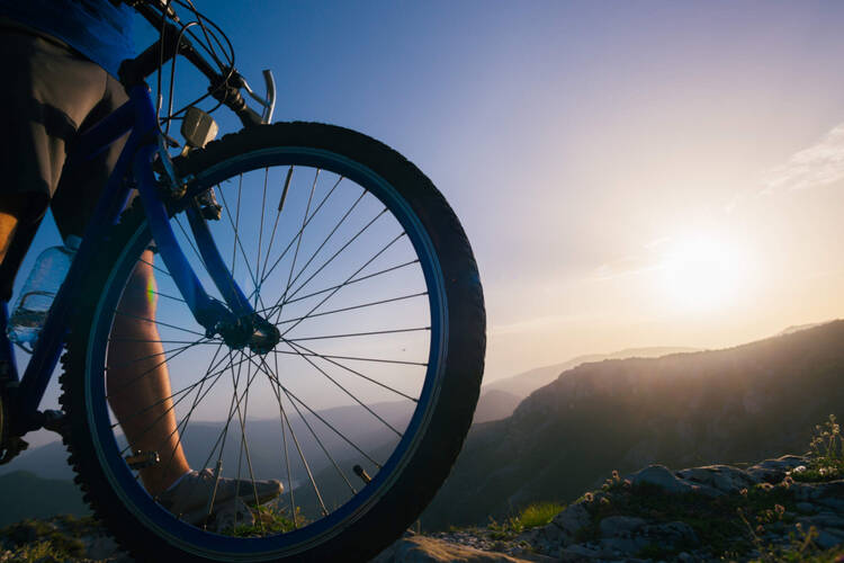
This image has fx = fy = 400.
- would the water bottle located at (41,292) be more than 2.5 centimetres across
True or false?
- true
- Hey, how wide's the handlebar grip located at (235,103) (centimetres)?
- about 3.3 centimetres
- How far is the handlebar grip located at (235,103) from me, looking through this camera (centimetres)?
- about 71.5 centimetres
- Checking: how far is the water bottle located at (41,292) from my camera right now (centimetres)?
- about 71.2 centimetres
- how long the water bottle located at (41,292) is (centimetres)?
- about 21.2 centimetres
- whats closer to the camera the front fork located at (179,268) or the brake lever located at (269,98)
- the front fork
